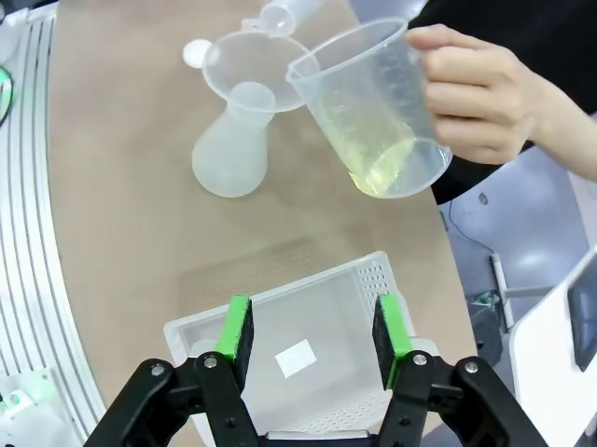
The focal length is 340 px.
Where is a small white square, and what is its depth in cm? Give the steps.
Location: (297, 358)
Edge pixels: (280, 367), (312, 349)
Size in the image = sqrt((312 - 280)**2 + (367 - 349)**2) = 37 px
Real size ~ 5.1 cm
Depth = focal length * real size / size in the image = 340 * 5.1 / 37 = 46.9 cm
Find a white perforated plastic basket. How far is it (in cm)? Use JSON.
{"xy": [334, 391], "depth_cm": 44.9}
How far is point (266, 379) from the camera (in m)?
0.421
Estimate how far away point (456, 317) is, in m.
0.555
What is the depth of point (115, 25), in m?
0.439
